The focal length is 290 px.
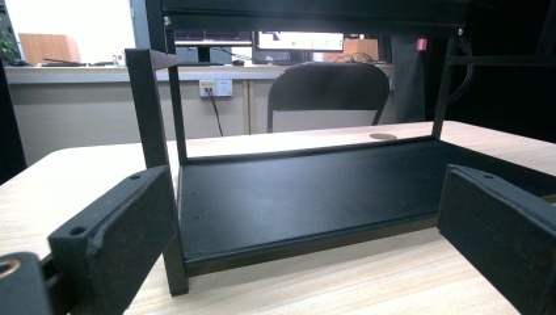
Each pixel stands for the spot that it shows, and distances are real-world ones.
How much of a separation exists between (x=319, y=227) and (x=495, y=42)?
4.978 feet

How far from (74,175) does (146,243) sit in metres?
0.430

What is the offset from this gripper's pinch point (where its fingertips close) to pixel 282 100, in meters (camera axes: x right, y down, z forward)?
(0.009, -0.230, 0.991)

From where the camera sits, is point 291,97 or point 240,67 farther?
point 240,67

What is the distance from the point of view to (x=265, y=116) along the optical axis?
5.314 feet

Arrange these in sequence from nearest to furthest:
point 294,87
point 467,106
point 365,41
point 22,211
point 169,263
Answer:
1. point 169,263
2. point 22,211
3. point 294,87
4. point 467,106
5. point 365,41

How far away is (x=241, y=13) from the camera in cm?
30.7

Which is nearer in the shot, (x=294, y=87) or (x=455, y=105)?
(x=294, y=87)

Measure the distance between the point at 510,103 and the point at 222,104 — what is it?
4.488 feet

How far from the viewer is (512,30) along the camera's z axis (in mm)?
1221

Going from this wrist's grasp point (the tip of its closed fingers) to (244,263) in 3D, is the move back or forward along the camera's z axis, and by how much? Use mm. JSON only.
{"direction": "forward", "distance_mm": 119}

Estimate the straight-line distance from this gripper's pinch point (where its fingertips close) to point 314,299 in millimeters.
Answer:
129

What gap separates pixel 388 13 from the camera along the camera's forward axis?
1.144 feet

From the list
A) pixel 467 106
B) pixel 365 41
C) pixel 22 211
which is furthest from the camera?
pixel 365 41

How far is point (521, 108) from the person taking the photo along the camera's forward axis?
4.050 feet

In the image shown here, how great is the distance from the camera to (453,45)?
51.7cm

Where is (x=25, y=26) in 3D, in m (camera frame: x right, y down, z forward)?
(-2.520, -1.310, 2.836)

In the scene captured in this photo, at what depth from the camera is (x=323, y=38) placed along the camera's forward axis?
73.80 inches

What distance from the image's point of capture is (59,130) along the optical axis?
1344 millimetres

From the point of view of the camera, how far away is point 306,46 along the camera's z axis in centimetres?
186.7

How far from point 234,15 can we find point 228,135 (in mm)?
1309

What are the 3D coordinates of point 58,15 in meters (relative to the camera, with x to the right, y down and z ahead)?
(-2.217, -1.445, 2.861)

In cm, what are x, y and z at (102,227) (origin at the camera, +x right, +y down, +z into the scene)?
(-3.8, 1.5, 6.1)

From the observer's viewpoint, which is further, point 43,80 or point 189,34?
point 189,34

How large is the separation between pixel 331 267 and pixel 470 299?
0.098 metres

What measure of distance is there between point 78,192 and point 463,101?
1628mm

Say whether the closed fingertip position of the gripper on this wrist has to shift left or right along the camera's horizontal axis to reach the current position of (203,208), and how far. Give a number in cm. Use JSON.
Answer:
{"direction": "left", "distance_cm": 8.5}
